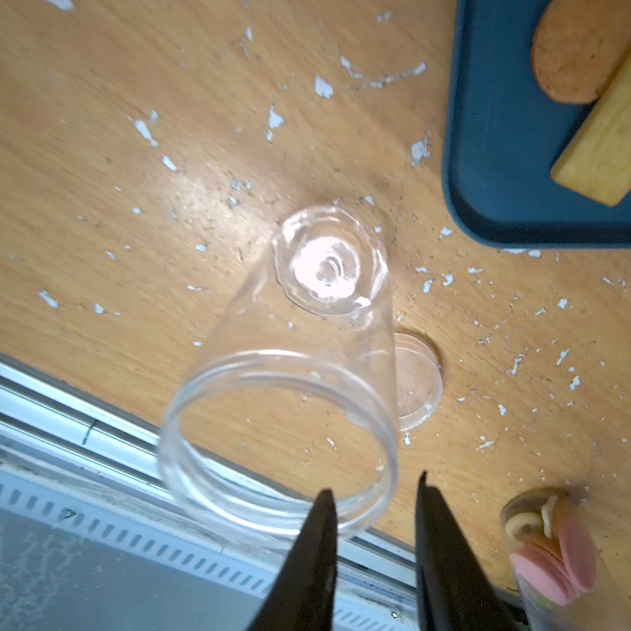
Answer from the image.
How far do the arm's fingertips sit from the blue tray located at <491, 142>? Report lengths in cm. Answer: 15.0
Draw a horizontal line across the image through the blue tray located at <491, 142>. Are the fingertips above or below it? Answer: below
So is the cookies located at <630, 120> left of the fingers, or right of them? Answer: right
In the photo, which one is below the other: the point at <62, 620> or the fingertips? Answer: the point at <62, 620>
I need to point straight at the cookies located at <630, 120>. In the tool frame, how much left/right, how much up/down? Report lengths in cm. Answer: right 10.8, then up 8.1
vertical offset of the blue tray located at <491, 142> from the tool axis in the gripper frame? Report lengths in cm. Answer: up 7.2
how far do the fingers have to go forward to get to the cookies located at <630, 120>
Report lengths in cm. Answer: 10.9
